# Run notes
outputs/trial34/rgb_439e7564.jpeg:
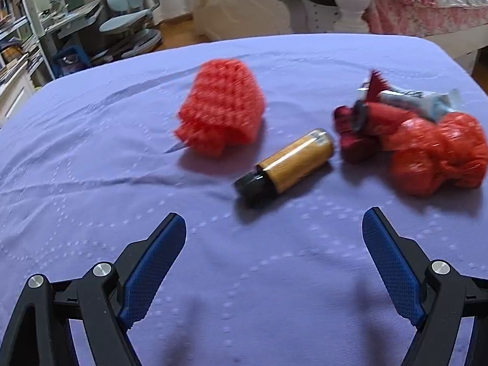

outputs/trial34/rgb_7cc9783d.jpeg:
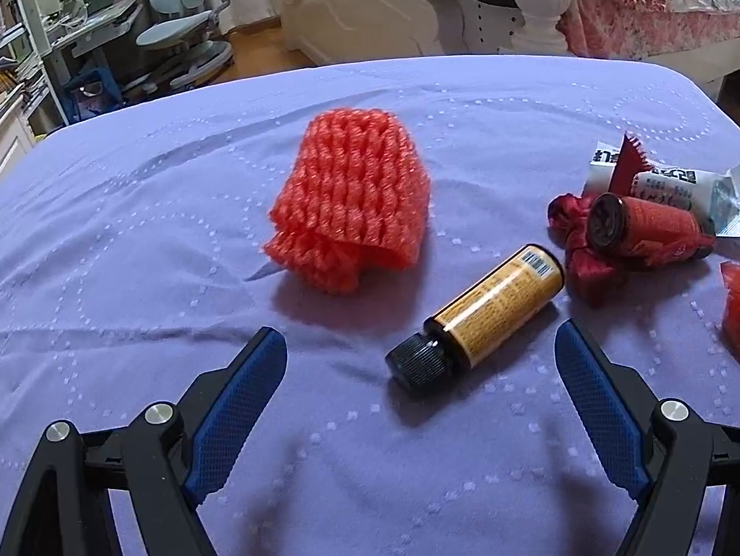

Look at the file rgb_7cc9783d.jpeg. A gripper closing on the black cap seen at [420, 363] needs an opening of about 0.018 m.
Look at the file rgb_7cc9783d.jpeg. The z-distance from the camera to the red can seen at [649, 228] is 0.131 m.
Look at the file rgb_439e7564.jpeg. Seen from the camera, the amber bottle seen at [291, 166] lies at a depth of 0.160 m.
